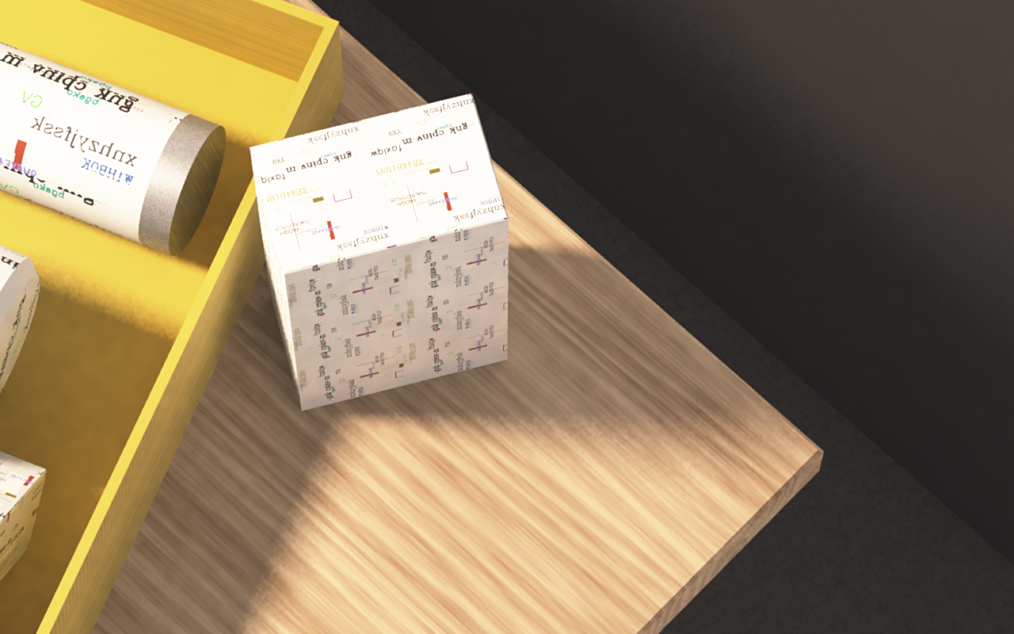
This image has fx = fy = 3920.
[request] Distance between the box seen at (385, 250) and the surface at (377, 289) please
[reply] 0.04 m
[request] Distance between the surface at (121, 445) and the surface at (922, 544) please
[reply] 0.86 m
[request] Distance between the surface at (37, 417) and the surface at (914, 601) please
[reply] 0.86 m
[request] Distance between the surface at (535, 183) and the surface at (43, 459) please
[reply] 0.87 m
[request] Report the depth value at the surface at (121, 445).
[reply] 1.77 m
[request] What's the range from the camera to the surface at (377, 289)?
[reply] 1.67 m
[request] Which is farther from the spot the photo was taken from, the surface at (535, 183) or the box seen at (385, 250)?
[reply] The surface at (535, 183)
